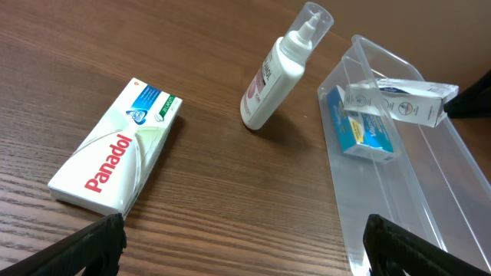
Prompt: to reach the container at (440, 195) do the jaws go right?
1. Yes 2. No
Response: 1

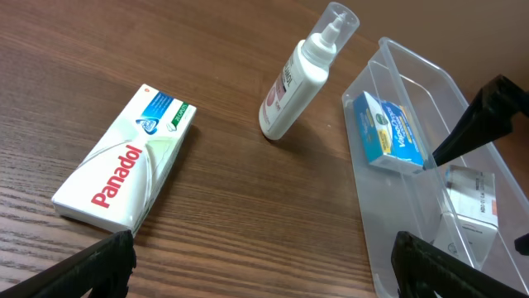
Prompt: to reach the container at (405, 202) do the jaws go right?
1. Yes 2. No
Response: 1

